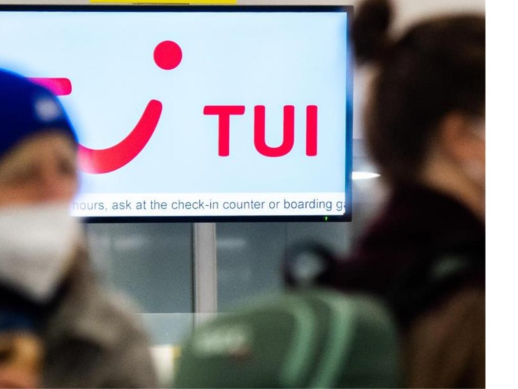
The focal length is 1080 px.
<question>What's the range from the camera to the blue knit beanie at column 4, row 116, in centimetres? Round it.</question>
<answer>202</answer>
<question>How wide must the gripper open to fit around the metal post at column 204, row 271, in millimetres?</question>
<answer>54</answer>
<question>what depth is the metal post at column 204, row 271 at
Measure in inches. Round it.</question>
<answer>106</answer>
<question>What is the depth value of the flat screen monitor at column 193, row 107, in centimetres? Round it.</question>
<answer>245</answer>
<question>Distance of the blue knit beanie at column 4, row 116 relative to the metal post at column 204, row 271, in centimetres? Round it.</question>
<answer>83</answer>
